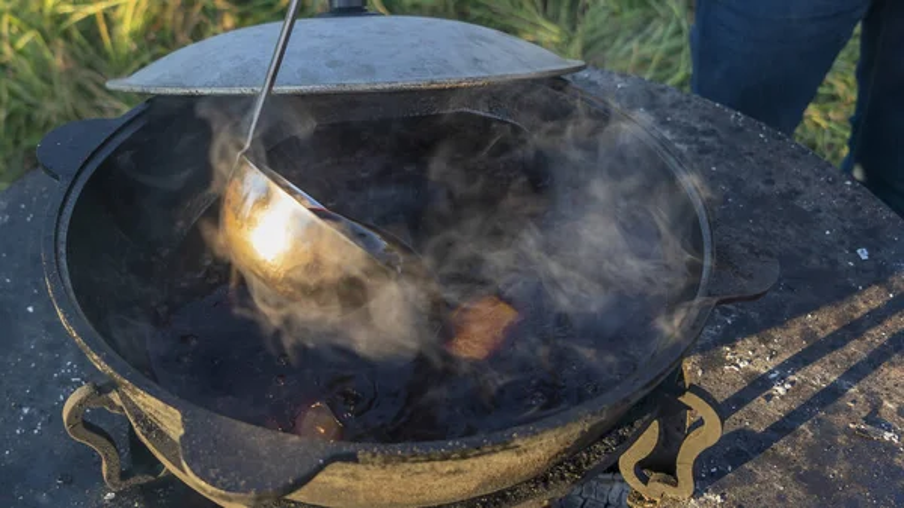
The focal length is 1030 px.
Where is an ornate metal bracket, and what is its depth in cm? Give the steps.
Position in the image: (104, 439)
Opposite edges: (76, 391), (140, 483)
Span in pixels = √((140 - 76)² + (483 - 391)²) = 112 px
True span ≈ 7.9 cm
Depth = focal length × true span / span in pixels = 1030 × 7.9 / 112 = 72.7 cm
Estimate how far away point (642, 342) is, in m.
0.75
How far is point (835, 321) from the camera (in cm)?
93.1
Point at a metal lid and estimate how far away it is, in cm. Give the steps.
Position in the image: (347, 61)
Opposite edges: (107, 83), (577, 61)
Span in pixels = √((577 - 107)² + (83 - 61)²) = 471 px
True span ≈ 33.4 cm
Depth = focal length × true span / span in pixels = 1030 × 33.4 / 471 = 73.0 cm
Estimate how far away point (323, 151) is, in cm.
95.5
